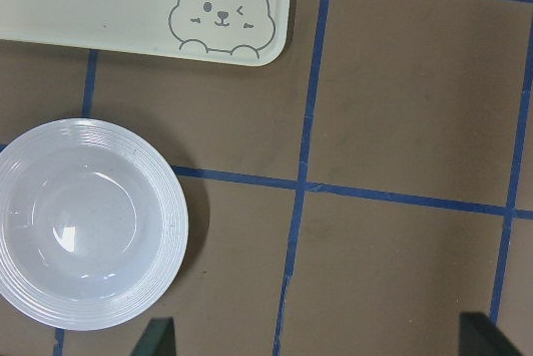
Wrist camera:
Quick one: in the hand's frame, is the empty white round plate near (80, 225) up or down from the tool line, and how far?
down by 0.054 metres
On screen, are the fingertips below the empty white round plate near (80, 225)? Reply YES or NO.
YES
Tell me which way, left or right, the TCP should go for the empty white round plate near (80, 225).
left
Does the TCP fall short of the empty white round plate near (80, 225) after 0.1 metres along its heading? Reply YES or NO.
YES
